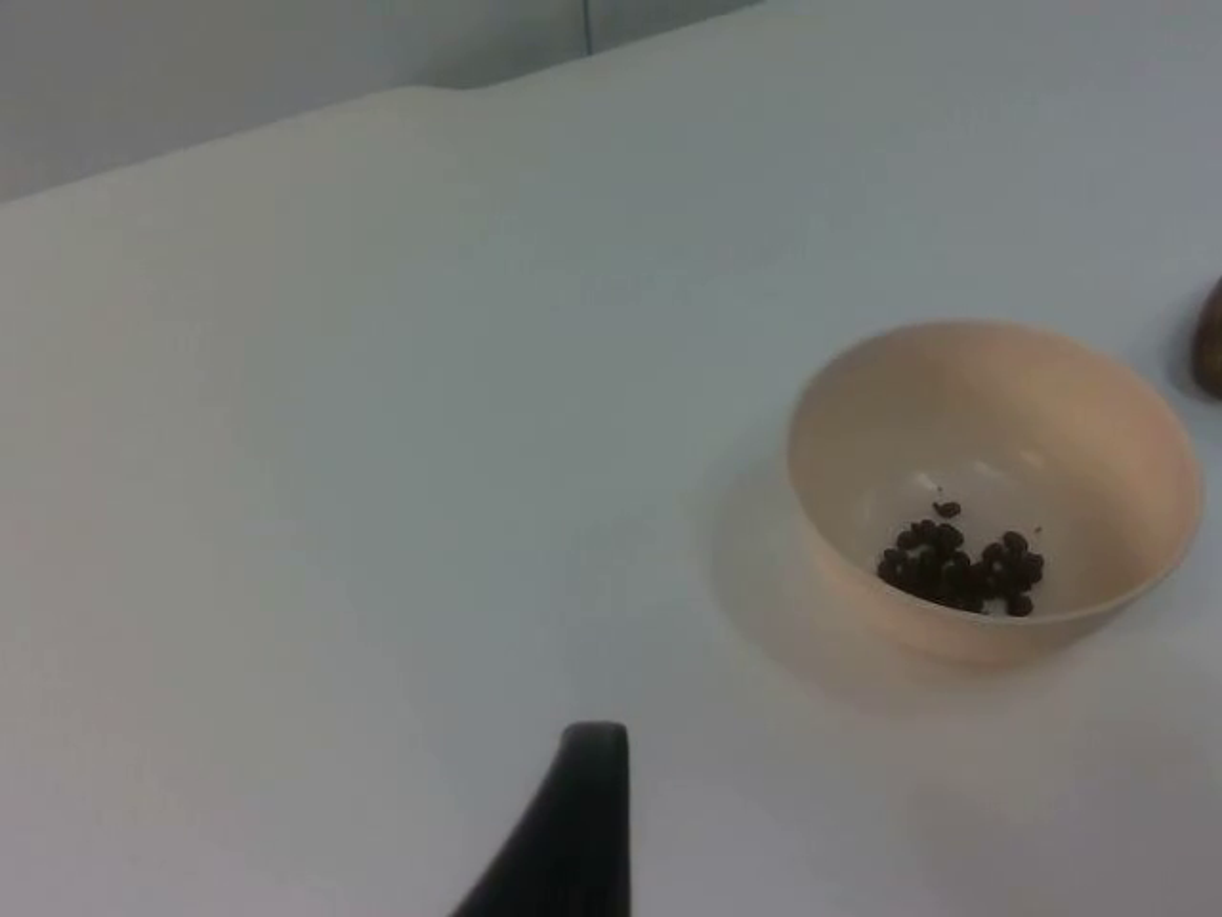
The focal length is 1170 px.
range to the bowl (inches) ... 19.2
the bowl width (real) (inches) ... 5.7
